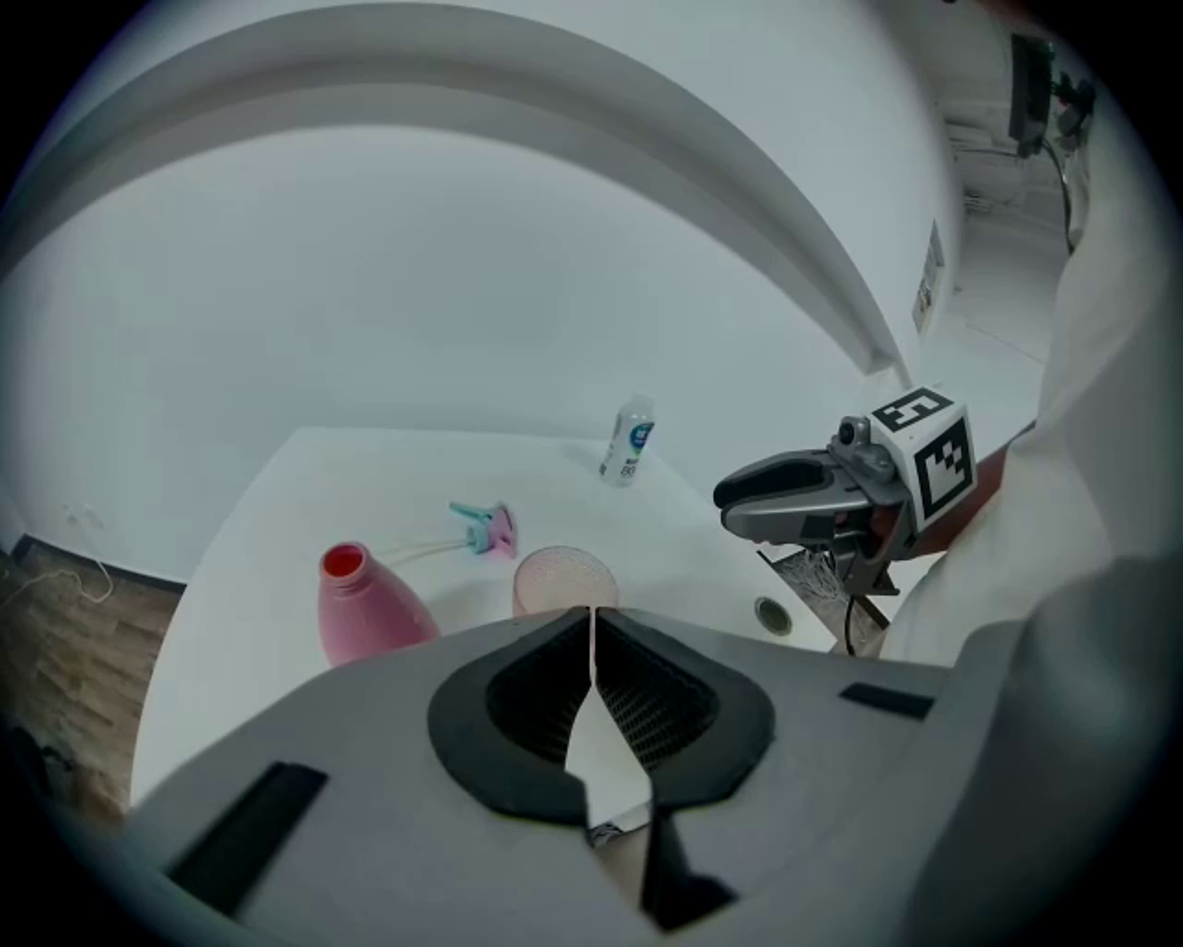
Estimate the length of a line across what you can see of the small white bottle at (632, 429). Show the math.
Real size ≈ 16.5 cm
Edges: (614, 483), (643, 397)
Size in pixels = √((643 - 614)² + (483 - 397)²) = 91 px
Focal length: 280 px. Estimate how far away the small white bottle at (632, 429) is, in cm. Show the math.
Depth = focal length · real size / size in pixels = 280 · 16.5 / 91 = 50.8 cm
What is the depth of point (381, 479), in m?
0.364
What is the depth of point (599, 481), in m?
0.528
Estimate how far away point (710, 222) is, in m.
0.515
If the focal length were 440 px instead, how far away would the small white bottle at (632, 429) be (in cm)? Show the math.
Depth = focal length · real size / size in pixels = 440 · 16.5 / 91 = 79.8 cm
